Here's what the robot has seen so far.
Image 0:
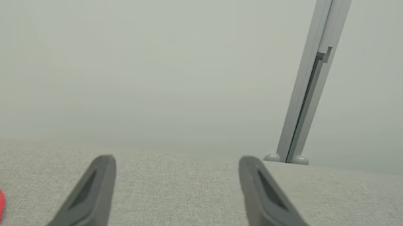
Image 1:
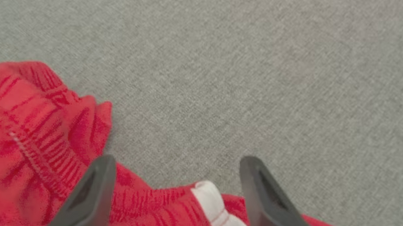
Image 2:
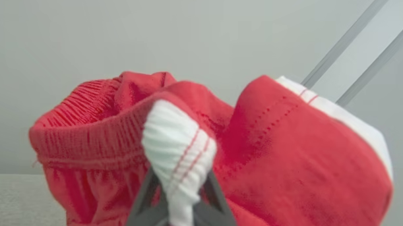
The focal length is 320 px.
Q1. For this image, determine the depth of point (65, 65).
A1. About 58.3 centimeters.

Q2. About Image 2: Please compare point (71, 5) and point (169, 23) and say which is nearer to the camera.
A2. Point (71, 5), it seems.

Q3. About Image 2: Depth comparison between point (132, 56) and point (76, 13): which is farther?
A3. My answer is point (132, 56).

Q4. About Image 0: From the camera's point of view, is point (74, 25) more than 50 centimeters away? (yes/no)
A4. Yes.

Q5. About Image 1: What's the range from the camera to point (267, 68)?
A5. Approximately 18.4 centimeters.

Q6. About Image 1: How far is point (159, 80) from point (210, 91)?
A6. approx 2.9 centimeters

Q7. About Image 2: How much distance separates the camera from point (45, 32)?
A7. 52.8 centimeters or so.

